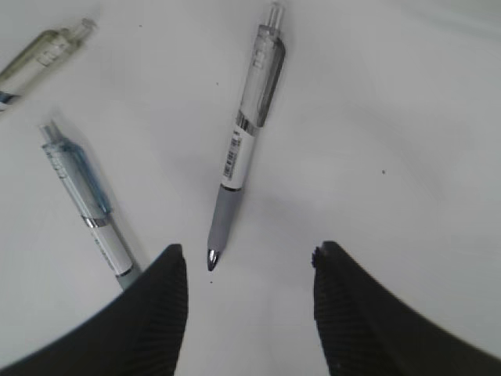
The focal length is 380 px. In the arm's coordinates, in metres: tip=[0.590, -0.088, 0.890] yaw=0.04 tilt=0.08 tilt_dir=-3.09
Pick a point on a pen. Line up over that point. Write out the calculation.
Pen: at (66, 156)
Where the gripper would land: (258, 147)
Gap right in the picture ~ -0.102 m
Gap up in the picture ~ -0.005 m
Picture right, in the arm's axes = (cos(yaw), sin(yaw)) = (cos(0.04), sin(0.04)) = (0.999, 0.040)
Picture up, in the arm's axes = (-sin(yaw), cos(yaw)) = (-0.040, 0.999)
Move = gap right * picture right + gap up * picture up = -0.102 * (0.999, 0.040) + (-0.005) * (-0.040, 0.999) = (-0.102, -0.009) m
Target = tip + move = (0.590, -0.088) + (-0.102, -0.009) = (0.488, -0.097) m
Length of the move = sqrt((-0.102)**2 + (-0.009)**2) = 0.102 m
Lined up already (within 0.02 m)? 0.102 >= 0.02, so no
